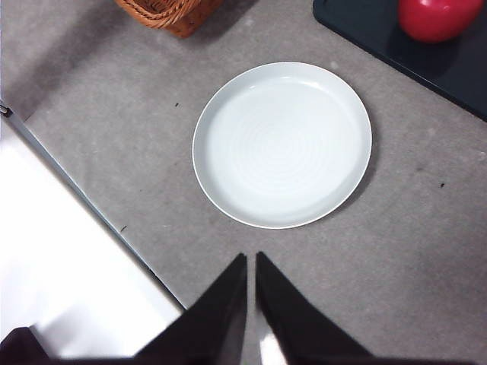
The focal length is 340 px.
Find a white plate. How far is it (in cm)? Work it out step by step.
Location: (283, 137)
Opposite edges: (192, 145), (370, 145)
Apparent size = 370 - 192 = 178 px
Actual size ≈ 18.6 cm
Depth = focal length * actual size / apparent size = 340 * 18.6 / 178 = 35.5 cm
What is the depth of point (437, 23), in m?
0.320
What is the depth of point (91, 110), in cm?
44.5
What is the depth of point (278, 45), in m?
0.411
